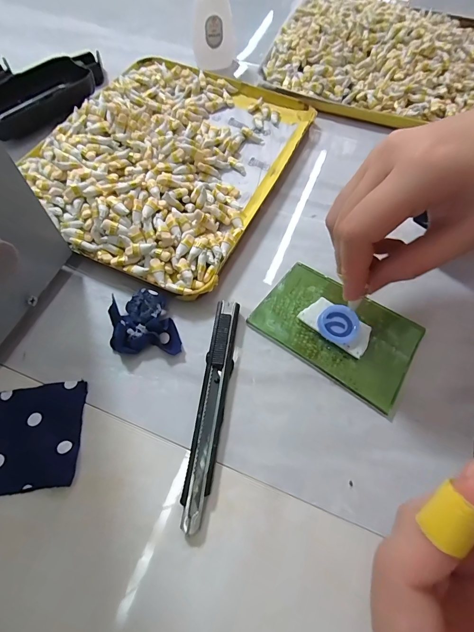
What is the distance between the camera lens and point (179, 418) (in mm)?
202

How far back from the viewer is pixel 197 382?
0.696ft

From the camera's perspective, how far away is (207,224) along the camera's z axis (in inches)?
9.86

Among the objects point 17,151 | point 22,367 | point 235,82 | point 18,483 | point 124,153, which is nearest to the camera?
point 18,483

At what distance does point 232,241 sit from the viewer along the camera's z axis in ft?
0.811

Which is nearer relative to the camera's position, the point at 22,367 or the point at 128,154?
the point at 22,367

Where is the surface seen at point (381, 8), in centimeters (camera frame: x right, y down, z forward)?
(16.5, -35.1, 37.9)

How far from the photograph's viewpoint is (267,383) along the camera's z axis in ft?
0.698

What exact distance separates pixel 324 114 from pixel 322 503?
344mm

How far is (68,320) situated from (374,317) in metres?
0.212

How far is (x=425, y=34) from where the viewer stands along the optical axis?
0.352 metres

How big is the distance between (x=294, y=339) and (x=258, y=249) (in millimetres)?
81

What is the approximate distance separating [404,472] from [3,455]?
229 mm

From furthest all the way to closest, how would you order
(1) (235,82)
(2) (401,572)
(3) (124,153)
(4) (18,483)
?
(1) (235,82) → (3) (124,153) → (4) (18,483) → (2) (401,572)

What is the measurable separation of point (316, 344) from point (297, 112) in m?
0.245

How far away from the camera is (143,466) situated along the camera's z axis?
0.189m

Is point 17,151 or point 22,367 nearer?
point 22,367

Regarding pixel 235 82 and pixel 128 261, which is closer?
pixel 128 261

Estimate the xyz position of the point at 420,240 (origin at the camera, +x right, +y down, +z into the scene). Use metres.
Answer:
(0.101, -0.041, 0.182)

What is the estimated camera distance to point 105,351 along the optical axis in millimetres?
219

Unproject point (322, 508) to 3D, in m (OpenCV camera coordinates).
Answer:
(0.047, 0.106, 0.182)

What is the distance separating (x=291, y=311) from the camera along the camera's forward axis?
23.2 cm

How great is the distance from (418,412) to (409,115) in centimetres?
27.9
